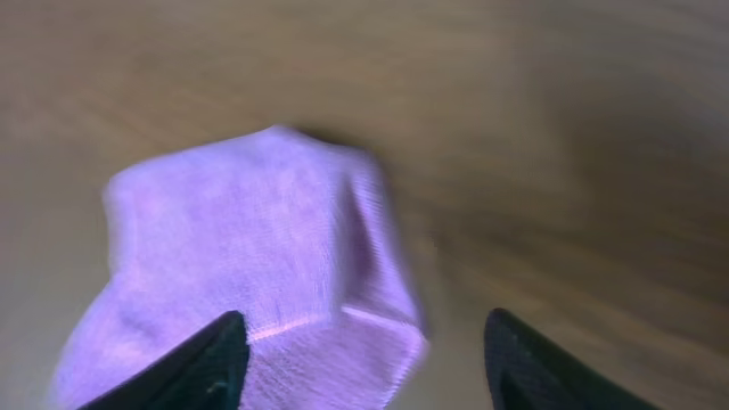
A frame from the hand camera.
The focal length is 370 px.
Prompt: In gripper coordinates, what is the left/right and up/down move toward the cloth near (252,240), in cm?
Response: left: 6.4; down: 3.7

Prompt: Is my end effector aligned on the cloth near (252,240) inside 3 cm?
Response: nope

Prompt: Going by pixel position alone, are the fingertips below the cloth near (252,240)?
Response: yep

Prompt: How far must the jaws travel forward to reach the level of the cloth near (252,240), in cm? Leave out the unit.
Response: 11.3

